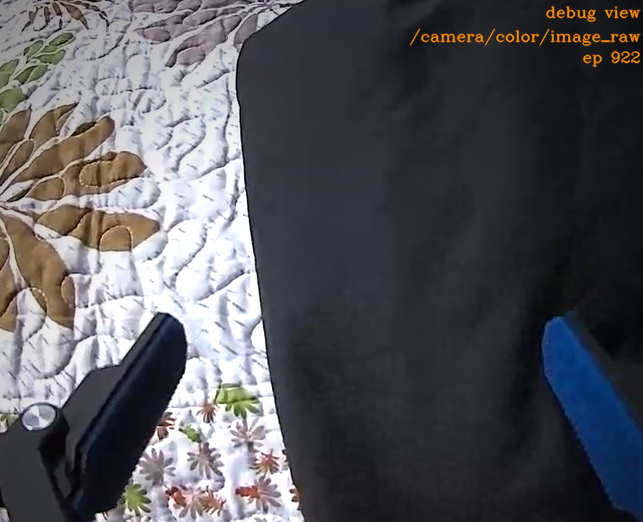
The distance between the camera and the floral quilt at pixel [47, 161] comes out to 0.259 m.
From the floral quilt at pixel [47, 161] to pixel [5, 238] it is 0.055 m.
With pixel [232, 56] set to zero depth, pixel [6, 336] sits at -0.104 m.
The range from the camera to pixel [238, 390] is 0.211 m.
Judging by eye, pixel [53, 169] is 0.257 m from the camera.
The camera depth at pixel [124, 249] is 0.238 m.
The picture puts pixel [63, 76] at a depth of 0.293 m.
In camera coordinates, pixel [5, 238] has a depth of 0.234 m.
